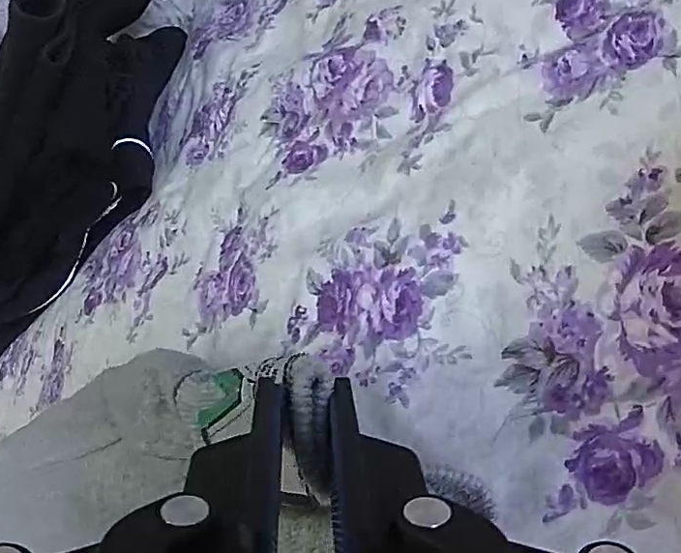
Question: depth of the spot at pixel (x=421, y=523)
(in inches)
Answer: ~3.0 inches

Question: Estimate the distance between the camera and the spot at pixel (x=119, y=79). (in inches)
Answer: ~12.6 inches

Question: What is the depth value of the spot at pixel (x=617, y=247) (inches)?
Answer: ~5.1 inches

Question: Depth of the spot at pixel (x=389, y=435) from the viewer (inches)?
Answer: ~6.1 inches

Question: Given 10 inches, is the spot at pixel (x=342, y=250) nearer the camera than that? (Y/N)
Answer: Y

